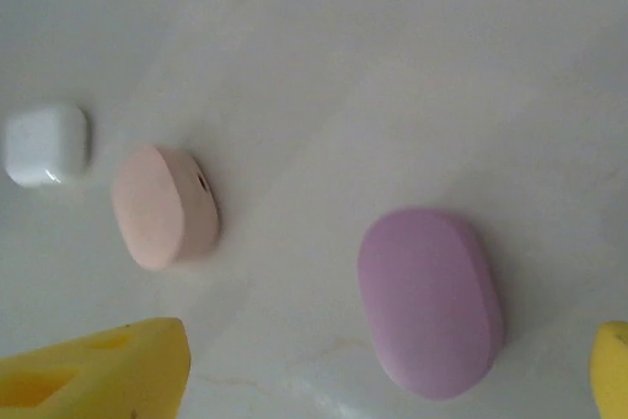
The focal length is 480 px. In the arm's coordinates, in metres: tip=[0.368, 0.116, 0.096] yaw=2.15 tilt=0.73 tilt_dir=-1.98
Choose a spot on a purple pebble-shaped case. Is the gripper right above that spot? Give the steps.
Purple pebble-shaped case: at (431, 297)
Where the gripper would land: (476, 302)
Gap right in the image ≈ -0.014 m
Gap up in the image ≈ 0.001 m
Image right, in the arm's axes = (cos(yaw), sin(yaw)) = (cos(2.15), sin(2.15)) = (-0.547, 0.837)
Image up, in the arm's axes = (-sin(yaw), cos(yaw)) = (-0.837, -0.547)
Move = gap right · image right + gap up · image up = -0.014 · (-0.547, 0.837) + 0.001 · (-0.837, -0.547) = (0.007, -0.012) m
New position = tip + move = (0.368, 0.116) + (0.007, -0.012) = (0.375, 0.104) m
Length of the move = √(0.007² + (-0.012)²) = 0.014 m
Lined up (within 0.02 m)? 0.014 < 0.02, so yes
